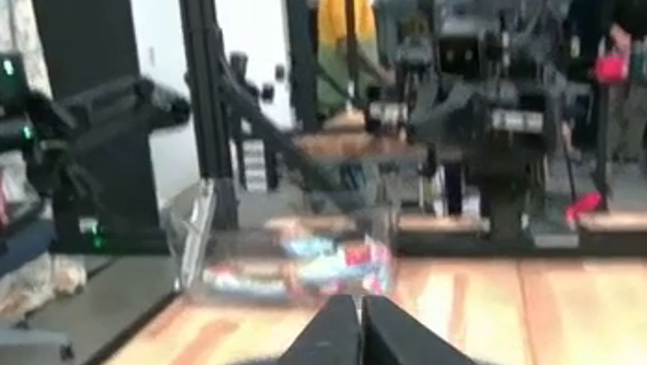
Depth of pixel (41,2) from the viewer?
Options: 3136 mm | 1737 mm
3136 mm
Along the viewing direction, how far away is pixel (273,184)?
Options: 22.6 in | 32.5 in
32.5 in
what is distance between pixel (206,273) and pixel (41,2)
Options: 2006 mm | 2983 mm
2983 mm
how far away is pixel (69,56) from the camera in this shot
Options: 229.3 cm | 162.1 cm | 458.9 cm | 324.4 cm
324.4 cm
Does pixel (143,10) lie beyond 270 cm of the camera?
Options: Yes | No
Yes
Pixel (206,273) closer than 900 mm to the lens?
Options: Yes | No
Yes
